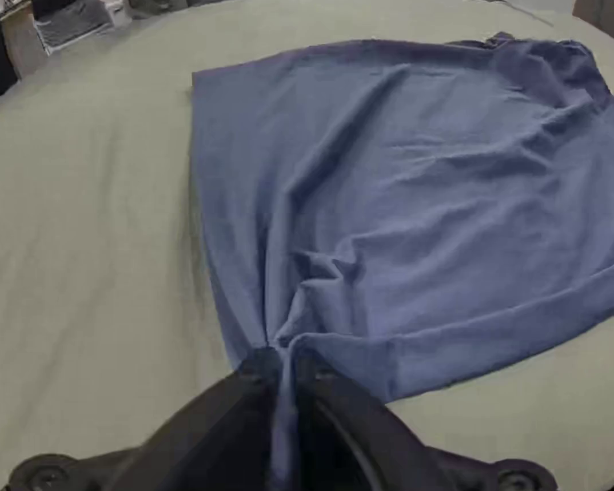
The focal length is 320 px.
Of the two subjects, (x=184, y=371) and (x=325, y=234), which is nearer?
(x=184, y=371)

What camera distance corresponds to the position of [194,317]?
0.582ft

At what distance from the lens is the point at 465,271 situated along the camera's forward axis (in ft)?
0.613

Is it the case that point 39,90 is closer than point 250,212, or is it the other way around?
point 250,212

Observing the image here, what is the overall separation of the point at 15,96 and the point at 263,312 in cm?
89.9

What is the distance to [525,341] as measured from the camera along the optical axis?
156 millimetres

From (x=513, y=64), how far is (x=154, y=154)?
1.497 ft

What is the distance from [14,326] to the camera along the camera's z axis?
16.8 centimetres

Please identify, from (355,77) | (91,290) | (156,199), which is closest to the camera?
(91,290)

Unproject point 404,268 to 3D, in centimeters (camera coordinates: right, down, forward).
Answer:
(5.9, 1.4, 19.2)

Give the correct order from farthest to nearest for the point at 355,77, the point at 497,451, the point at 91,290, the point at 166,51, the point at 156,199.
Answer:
the point at 166,51, the point at 355,77, the point at 156,199, the point at 91,290, the point at 497,451

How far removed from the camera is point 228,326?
17.1 centimetres

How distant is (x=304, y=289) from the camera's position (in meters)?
0.178

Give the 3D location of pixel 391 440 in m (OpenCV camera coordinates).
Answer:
(0.021, 0.047, 0.068)

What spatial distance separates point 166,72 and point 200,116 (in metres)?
0.202

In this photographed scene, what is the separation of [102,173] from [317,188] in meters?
0.212

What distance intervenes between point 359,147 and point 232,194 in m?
0.113

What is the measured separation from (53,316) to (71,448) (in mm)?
93

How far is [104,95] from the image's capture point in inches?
15.87

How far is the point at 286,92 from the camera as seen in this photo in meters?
0.337

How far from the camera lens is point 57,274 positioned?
19.7 cm

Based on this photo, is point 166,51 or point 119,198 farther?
point 166,51

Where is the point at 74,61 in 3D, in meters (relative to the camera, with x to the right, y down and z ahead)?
(-0.614, -0.479, 0.617)
